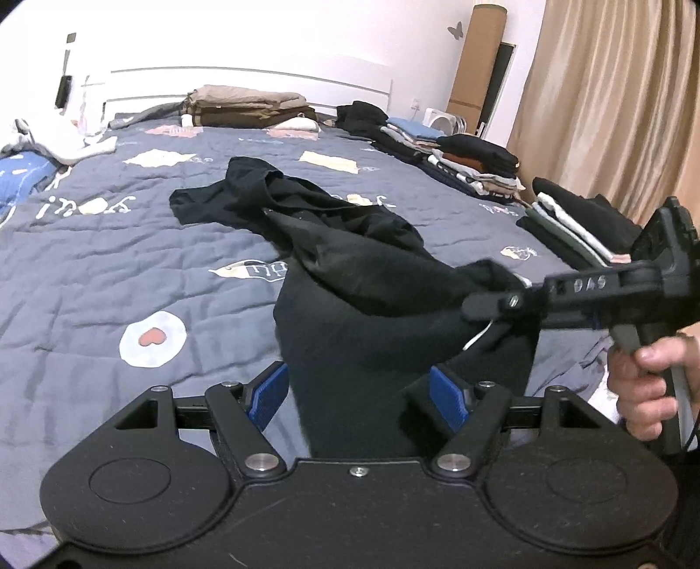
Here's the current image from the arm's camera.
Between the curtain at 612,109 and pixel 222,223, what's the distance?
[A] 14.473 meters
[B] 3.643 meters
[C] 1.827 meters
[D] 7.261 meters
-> [C]
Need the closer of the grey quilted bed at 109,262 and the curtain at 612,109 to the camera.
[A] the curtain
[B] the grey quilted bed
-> [B]
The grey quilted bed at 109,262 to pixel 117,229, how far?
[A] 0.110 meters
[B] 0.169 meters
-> [A]
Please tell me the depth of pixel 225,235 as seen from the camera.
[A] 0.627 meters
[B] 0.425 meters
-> [B]
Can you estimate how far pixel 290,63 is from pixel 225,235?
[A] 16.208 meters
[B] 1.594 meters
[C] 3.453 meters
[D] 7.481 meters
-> [B]
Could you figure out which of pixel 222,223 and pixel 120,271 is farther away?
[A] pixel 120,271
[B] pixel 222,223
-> [B]
